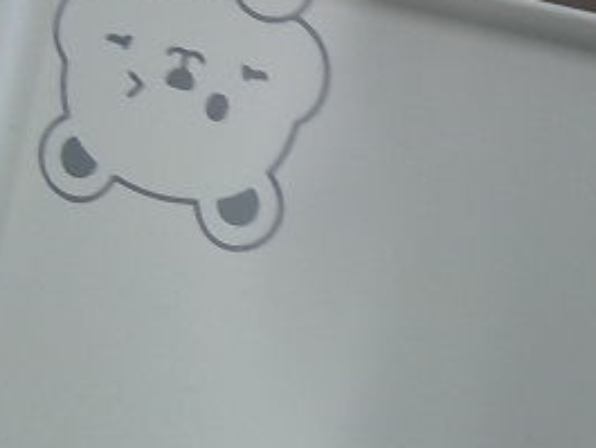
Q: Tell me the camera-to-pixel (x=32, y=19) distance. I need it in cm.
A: 36.7 centimeters
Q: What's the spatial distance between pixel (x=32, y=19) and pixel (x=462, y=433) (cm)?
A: 20.5 centimeters
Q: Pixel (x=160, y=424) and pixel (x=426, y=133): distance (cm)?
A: 13.7 centimeters
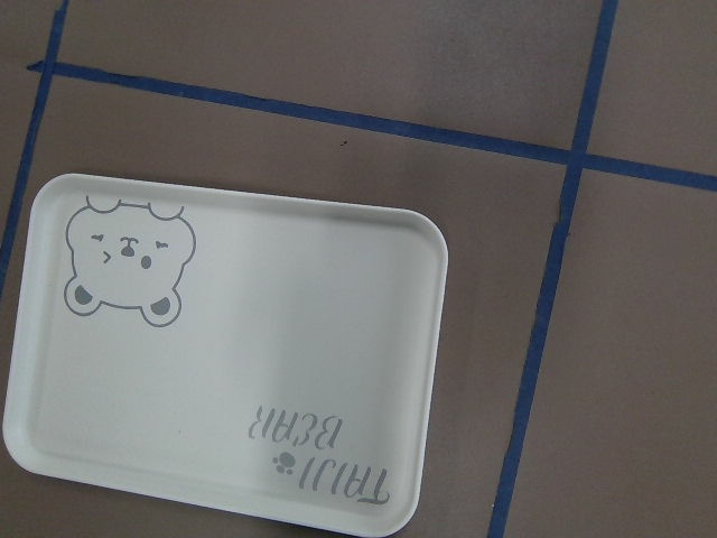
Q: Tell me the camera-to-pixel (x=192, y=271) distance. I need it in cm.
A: 38.0 centimeters
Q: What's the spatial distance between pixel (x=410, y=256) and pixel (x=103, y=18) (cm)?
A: 30.0 centimeters
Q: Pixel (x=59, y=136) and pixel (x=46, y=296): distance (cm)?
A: 12.4 centimeters
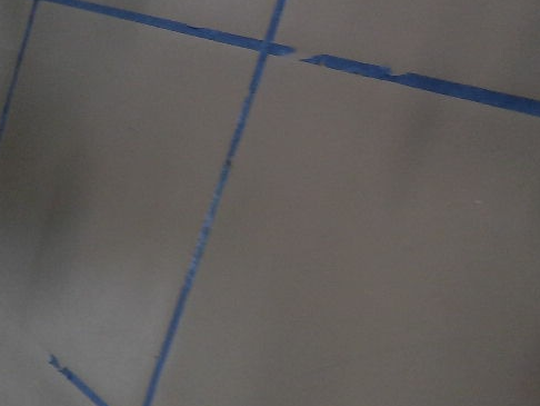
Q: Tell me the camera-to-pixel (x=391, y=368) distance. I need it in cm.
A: 36.8 centimeters
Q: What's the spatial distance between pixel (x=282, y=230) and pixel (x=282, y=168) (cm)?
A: 5.4 centimeters
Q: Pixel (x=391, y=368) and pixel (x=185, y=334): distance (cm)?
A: 20.5 centimeters
